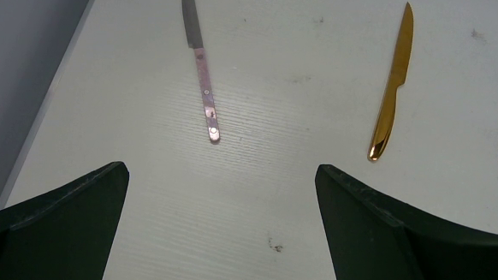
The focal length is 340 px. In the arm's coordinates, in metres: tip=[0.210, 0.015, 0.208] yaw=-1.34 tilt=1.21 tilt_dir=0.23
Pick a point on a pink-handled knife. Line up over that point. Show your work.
Pink-handled knife: pixel (201, 80)
Going straight down, the gripper lands at: (227, 213)
Gap right in the image ≈ -0.033 m
Gap up in the image ≈ 0.149 m
Image right, in the arm's axes = (cos(yaw), sin(yaw)) = (cos(-1.34), sin(-1.34)) = (0.229, -0.973)
Image up, in the arm's axes = (-sin(yaw), cos(yaw)) = (0.973, 0.229)
Move = gap right × image right + gap up × image up = -0.033 × (0.229, -0.973) + 0.149 × (0.973, 0.229) = (0.137, 0.066) m
Target = tip + move = (0.210, 0.015) + (0.137, 0.066) = (0.347, 0.081) m
Length of the move = √(0.137² + 0.066²) = 0.152 m
Lined up to begin with (within 0.02 m)? 0.152 ≥ 0.02, so no
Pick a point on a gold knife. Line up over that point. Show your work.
Gold knife: pixel (391, 97)
Going straight down, the gripper lands at: (227, 213)
Gap right in the image ≈ 0.185 m
Gap up in the image ≈ 0.130 m
Image right, in the arm's axes = (cos(yaw), sin(yaw)) = (cos(-1.34), sin(-1.34)) = (0.229, -0.973)
Image up, in the arm's axes = (-sin(yaw), cos(yaw)) = (0.973, 0.229)
Move = gap right × image right + gap up × image up = 0.185 × (0.229, -0.973) + 0.130 × (0.973, 0.229) = (0.169, -0.150) m
Target = tip + move = (0.210, 0.015) + (0.169, -0.150) = (0.379, -0.135) m
Length of the move = √(0.169² + (-0.150)²) = 0.226 m
Lined up to begin with (within 0.02 m)? 0.226 ≥ 0.02, so no
